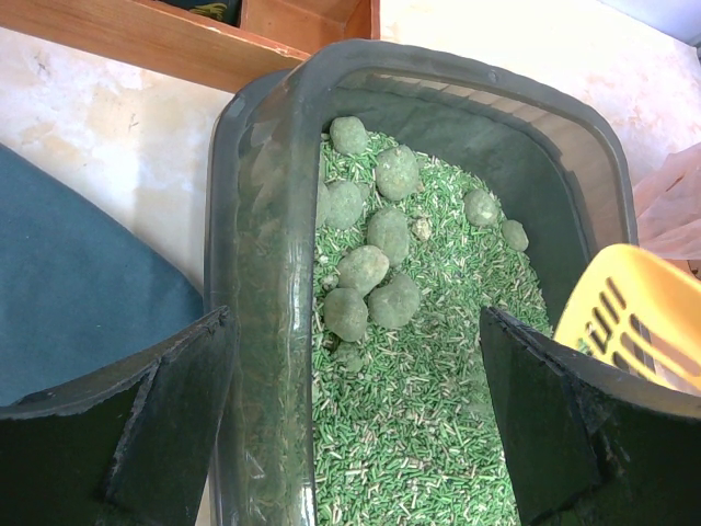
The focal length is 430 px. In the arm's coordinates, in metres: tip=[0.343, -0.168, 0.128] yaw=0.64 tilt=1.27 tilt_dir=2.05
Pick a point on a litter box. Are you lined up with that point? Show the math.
Litter box: at (543, 150)
Spot straight below the gripper: (289, 352)
Offset right in the picture: about 0.166 m
Offset up in the picture: about 0.147 m
Picture right, in the arm's axes = (cos(yaw), sin(yaw)) = (cos(0.64), sin(0.64)) = (0.802, 0.597)
Picture up, in the arm's axes = (-sin(yaw), cos(yaw)) = (-0.597, 0.802)
Move = offset right * picture right + offset up * picture up = 0.166 * (0.802, 0.597) + 0.147 * (-0.597, 0.802) = (0.045, 0.217) m
Target = tip + move = (0.343, -0.168) + (0.045, 0.217) = (0.388, 0.049) m
Distance to move = sqrt(0.045^2 + 0.217^2) = 0.222 m
Lined up (within 0.02 m)? 0.222 >= 0.02, so no
